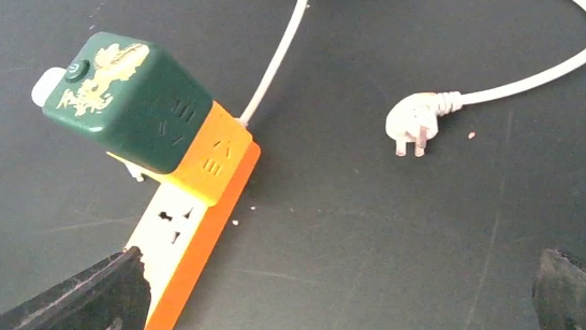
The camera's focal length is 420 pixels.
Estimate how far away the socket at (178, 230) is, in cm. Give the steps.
Real span ≈ 5.8 cm
Edge pixels: (143, 212), (212, 247)
Span in pixels = √((212 - 143)² + (247 - 212)²) = 77 px
Depth = focal length · real span / span in pixels = 420 · 5.8 / 77 = 31.6 cm
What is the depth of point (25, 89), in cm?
48.4
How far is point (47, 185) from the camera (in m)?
0.404
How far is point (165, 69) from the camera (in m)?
0.217
